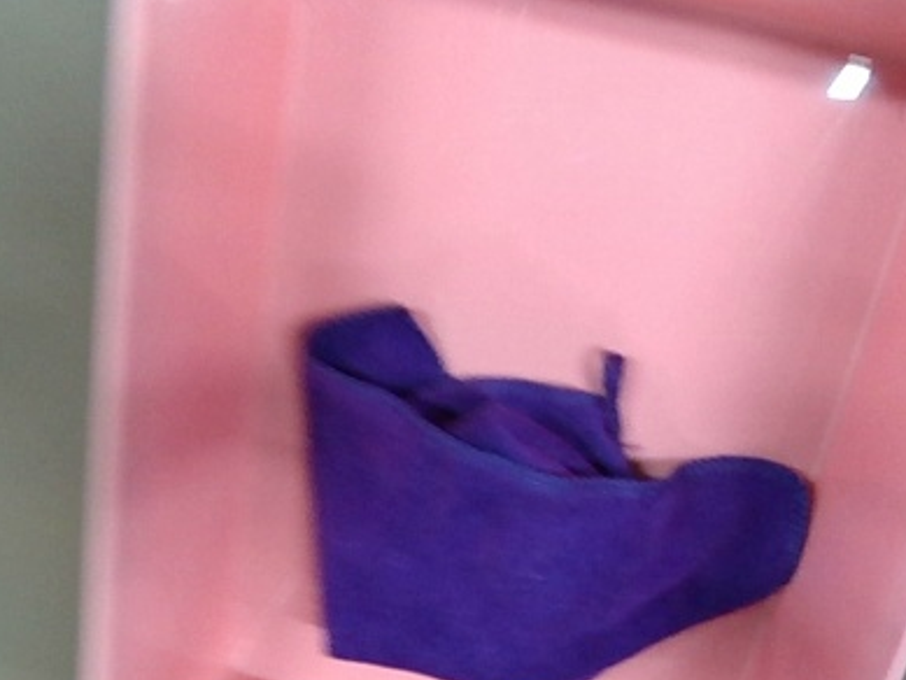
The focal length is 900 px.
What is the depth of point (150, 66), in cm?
22.8
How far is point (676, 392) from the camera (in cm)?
33.9
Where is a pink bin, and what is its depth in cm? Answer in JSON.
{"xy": [786, 161], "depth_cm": 30.8}
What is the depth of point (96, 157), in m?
0.331
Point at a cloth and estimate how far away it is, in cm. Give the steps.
Position in the image: (501, 557)
Edge pixels: (314, 475), (789, 578)
Apparent size = √((789 − 314)² + (578 − 475)²) = 486 px
Actual size ≈ 18.7 cm
Distance = focal length × actual size ÷ apparent size = 900 × 18.7 ÷ 486 = 34.6 cm
